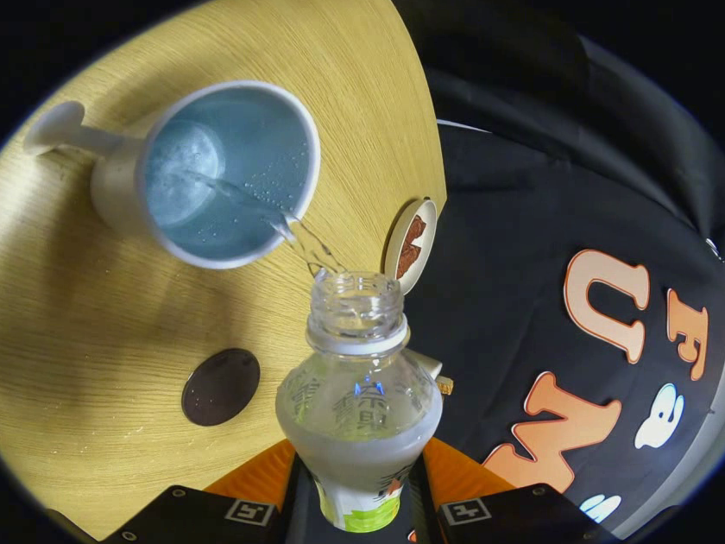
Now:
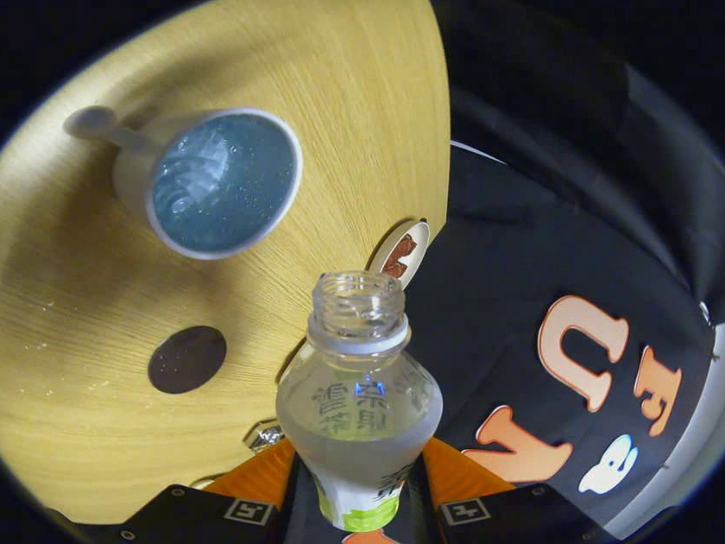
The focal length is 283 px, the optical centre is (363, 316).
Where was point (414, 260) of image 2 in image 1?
[427, 239]
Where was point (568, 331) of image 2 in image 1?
[591, 285]
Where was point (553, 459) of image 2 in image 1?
[605, 419]
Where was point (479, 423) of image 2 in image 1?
[525, 393]
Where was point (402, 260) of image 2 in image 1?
[415, 242]
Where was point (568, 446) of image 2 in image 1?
[617, 404]
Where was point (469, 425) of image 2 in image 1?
[516, 396]
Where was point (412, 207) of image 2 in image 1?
[414, 187]
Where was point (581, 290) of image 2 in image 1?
[593, 243]
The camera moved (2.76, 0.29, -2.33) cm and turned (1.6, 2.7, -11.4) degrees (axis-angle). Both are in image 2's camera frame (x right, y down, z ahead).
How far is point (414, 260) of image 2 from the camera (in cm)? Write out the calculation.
Match in image 1: (427, 239)
Lens distortion: too large to triangulate
Depth by eye ≈ 66.1 cm
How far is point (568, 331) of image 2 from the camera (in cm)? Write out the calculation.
Match in image 1: (591, 285)
Lens distortion: too large to triangulate
Depth by eye ≈ 59.2 cm
